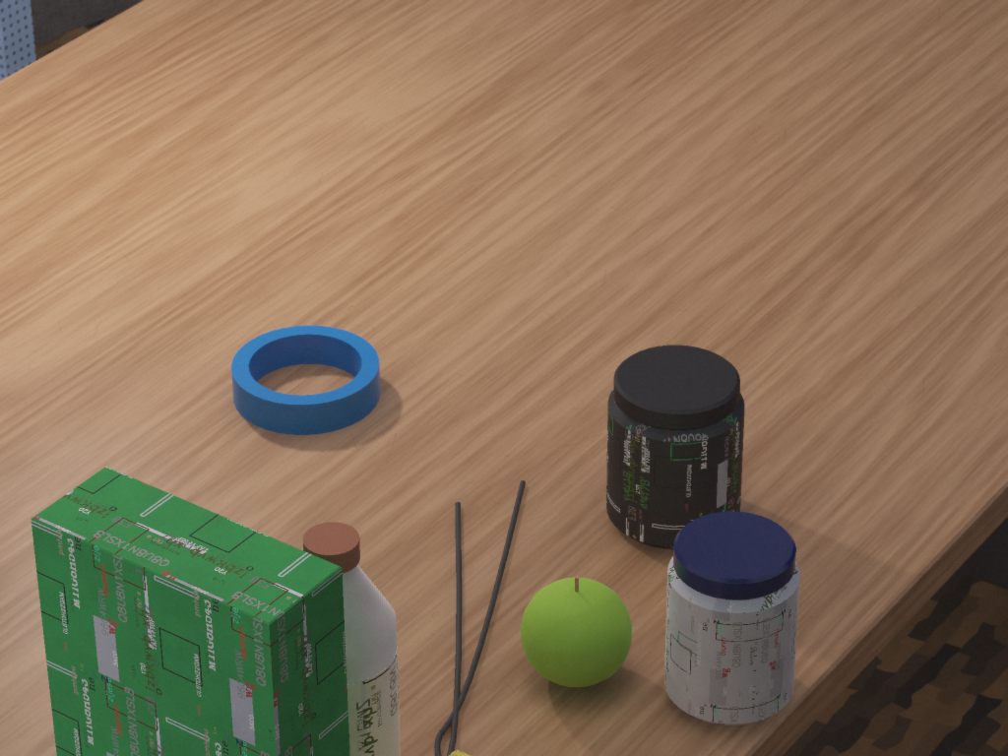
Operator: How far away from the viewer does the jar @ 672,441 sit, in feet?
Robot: 6.1 ft
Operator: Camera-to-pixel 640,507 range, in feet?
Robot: 6.2 ft
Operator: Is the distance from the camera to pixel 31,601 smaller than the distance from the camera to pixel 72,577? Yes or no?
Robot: no
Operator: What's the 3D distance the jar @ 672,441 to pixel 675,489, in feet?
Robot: 0.1 ft
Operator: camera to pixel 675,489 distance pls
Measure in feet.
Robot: 6.2 ft
